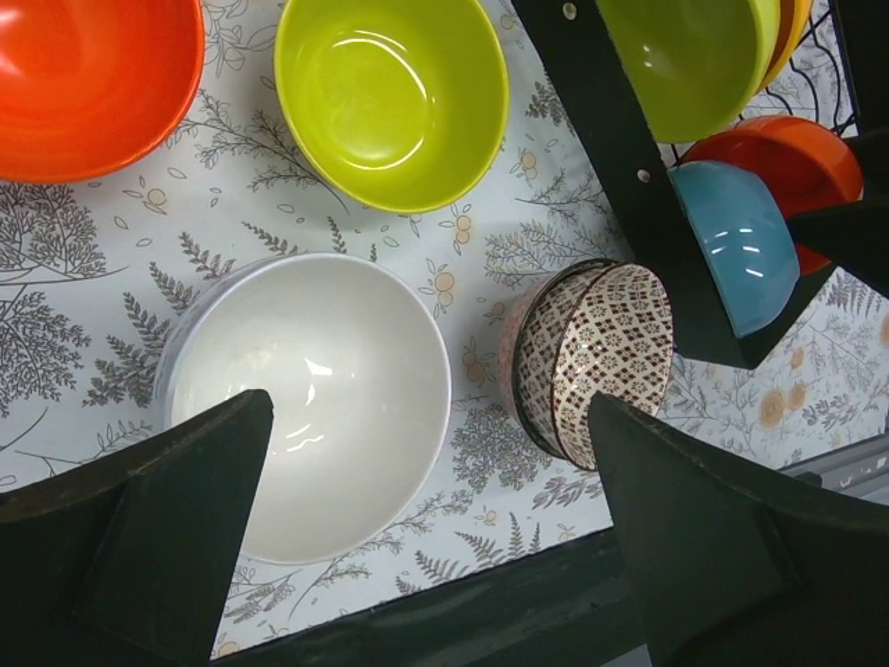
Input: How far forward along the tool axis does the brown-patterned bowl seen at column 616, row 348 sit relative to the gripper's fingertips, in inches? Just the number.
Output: 5.3
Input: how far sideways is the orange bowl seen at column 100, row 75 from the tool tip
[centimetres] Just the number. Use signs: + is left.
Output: 12.8
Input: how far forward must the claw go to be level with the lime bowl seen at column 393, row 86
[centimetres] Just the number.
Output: 19.6
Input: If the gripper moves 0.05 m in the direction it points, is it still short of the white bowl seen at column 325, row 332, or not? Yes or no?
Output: Yes.
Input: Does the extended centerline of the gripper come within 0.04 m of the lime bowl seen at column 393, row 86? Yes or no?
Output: Yes.
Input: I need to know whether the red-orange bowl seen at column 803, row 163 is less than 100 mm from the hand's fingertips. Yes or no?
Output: No.
